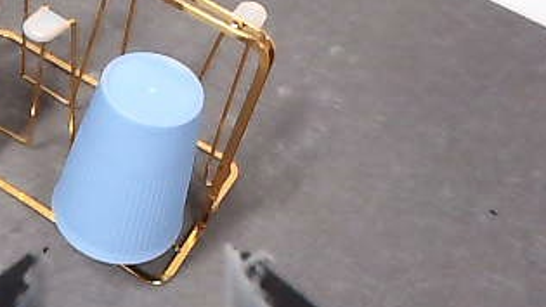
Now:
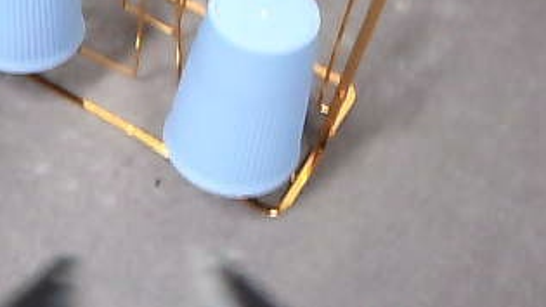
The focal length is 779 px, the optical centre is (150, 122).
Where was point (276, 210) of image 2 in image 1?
[159, 280]
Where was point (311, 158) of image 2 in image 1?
[194, 231]
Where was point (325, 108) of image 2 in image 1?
[208, 183]
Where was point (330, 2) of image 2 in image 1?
[215, 84]
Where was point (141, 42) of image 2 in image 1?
[36, 111]
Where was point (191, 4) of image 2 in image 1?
[86, 77]
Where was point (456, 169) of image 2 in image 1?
[327, 246]
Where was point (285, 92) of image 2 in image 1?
[169, 166]
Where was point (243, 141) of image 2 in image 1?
[129, 211]
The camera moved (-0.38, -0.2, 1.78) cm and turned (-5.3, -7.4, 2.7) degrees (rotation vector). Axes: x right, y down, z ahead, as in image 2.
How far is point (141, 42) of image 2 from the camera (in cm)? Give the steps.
Match in image 1: (36, 111)
Lens distortion: small
With the camera's turn undone = (36, 111) rotated by (5.3, 7.4, -2.7) degrees = (135, 42)
Shift in x = 135 − 141 = -6 px, too small to triangulate
Depth by eye ≈ 56.1 cm
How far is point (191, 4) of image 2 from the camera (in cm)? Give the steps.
Match in image 1: (86, 77)
Lens distortion: small
With the camera's turn undone = (86, 77) rotated by (5.3, 7.4, -2.7) degrees = (183, 5)
Shift in x = 183 − 191 = -8 px, too small to triangulate
Depth by eye ≈ 58.8 cm
